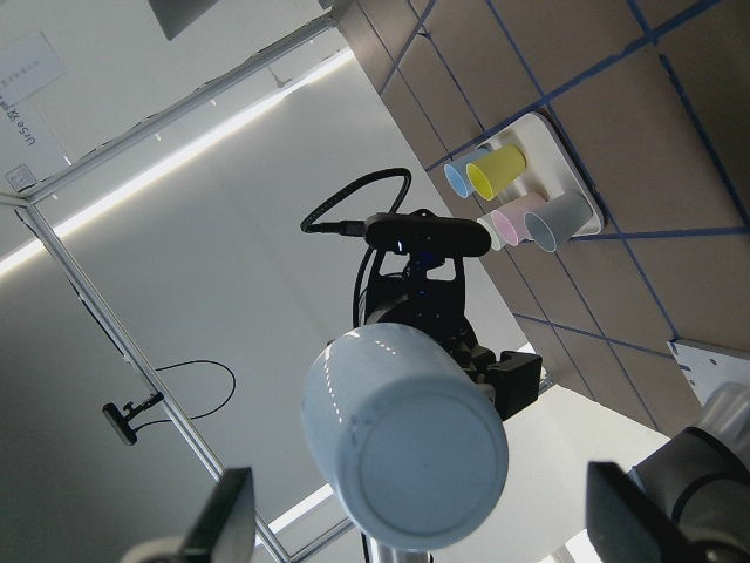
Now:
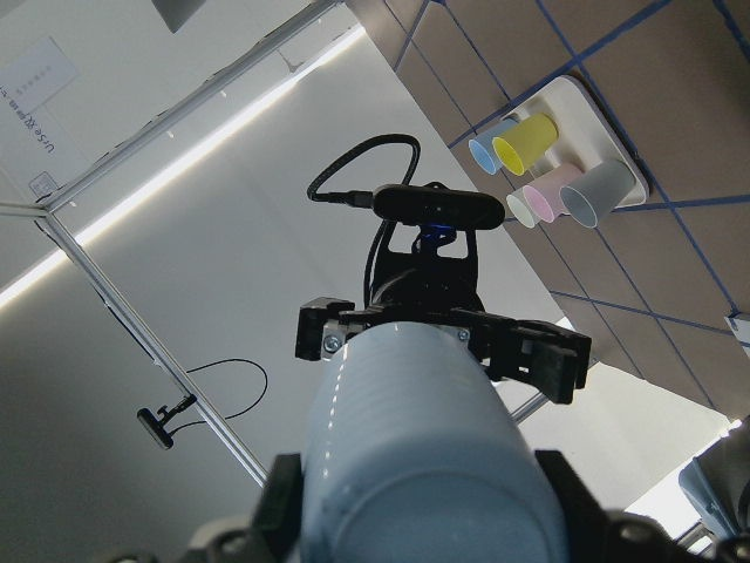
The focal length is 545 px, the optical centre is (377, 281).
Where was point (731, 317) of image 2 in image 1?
[673, 342]
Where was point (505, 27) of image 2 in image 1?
[484, 64]
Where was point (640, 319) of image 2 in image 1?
[594, 343]
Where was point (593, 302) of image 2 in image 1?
[552, 325]
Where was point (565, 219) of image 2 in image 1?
[529, 245]
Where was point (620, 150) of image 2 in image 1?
[580, 184]
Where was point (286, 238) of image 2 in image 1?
[262, 247]
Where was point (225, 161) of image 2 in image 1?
[208, 167]
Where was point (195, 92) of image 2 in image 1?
[186, 98]
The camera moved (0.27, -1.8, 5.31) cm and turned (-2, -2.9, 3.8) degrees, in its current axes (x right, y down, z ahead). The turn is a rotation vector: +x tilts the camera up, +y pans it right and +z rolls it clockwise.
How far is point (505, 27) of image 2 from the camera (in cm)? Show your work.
In image 1: (484, 64)
Lens distortion: small
With the camera's turn undone = (484, 64) rotated by (2, 2.9, -3.8) degrees = (499, 31)
Shift in x = 499 - 505 = -6 px, too small to triangulate
Estimated depth ≈ 82.1 cm
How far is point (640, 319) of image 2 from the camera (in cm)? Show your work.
In image 1: (594, 343)
Lens distortion: small
With the camera's turn undone = (594, 343) rotated by (2, 2.9, -3.8) degrees = (629, 309)
Shift in x = 629 - 640 = -11 px
Pixels from centre = 629 - 377 = 252 px
Depth = (focal length * move right - pixels from centre * move ahead) / shift = (545 * 0.27 - 252 * 5.31) / (-11) = (147.15 - 1338.12) / (-11) = -1190.97 / (-11) = 108.3 cm
